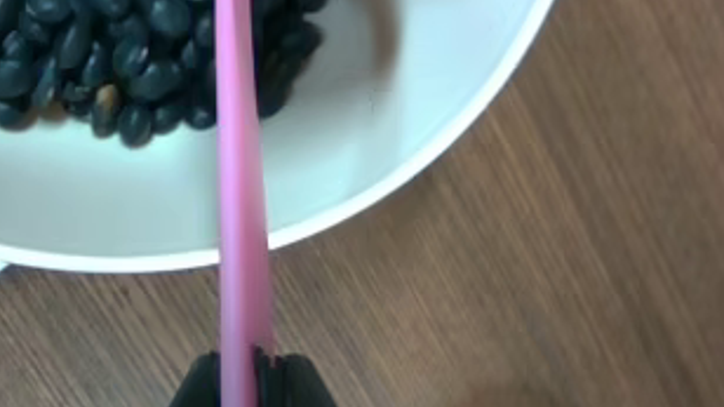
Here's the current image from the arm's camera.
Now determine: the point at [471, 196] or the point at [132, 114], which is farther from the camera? The point at [471, 196]
